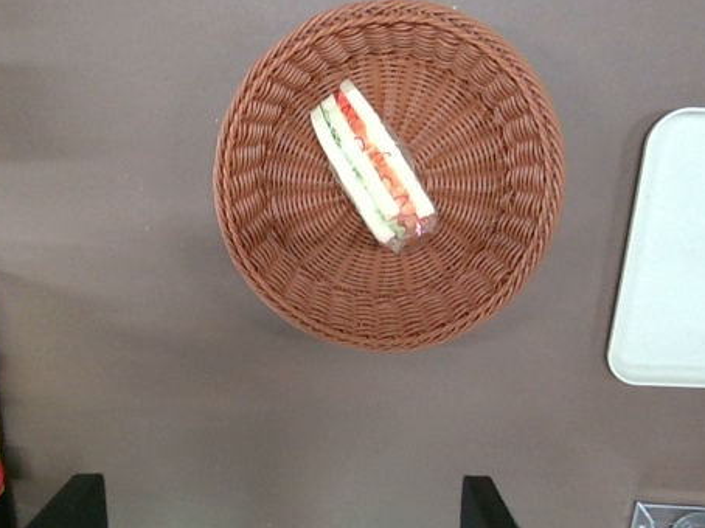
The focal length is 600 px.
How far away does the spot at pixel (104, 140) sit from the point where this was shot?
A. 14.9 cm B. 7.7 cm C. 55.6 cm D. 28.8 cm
C.
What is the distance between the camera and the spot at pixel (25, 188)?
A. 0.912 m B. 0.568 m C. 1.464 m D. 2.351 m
B.
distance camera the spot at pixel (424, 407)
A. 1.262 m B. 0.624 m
B.
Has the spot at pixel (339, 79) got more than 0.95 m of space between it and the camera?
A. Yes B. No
B.
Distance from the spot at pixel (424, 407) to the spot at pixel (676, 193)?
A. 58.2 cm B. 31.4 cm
B.
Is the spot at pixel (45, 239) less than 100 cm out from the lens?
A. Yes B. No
A.
